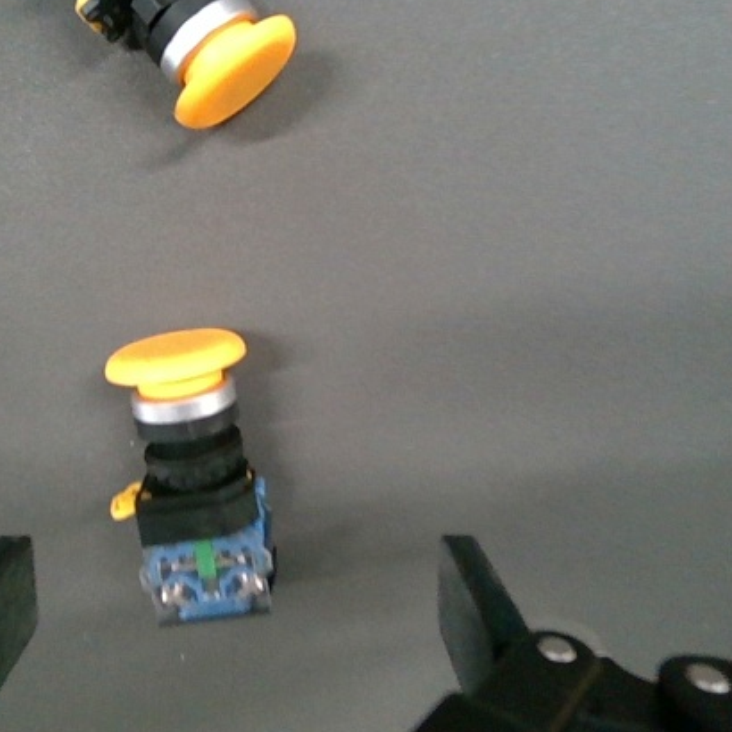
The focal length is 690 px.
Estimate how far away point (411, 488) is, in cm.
21.5
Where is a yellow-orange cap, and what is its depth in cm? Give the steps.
Location: (241, 56)
Opposite edges: (178, 121), (283, 16)
Size in the image = √((283 - 178)² + (121 - 16)²) = 148 px
Physical size ≈ 3.7 cm
Depth = focal length · physical size / size in the image = 690 · 3.7 / 148 = 17.2 cm
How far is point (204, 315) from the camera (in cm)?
20.9
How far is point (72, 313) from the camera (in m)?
0.209
